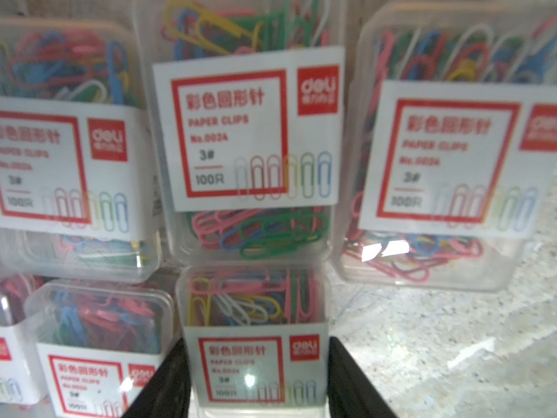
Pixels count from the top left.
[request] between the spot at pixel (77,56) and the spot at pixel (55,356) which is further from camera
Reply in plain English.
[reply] That's the spot at pixel (55,356).
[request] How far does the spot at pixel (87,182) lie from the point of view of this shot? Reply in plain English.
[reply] 6.4cm.
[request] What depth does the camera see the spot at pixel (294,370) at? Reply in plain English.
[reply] I'd say 7.9cm.
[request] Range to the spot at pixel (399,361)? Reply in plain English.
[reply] That's 11.8cm.
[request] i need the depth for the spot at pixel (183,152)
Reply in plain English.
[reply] It's about 6.3cm away.
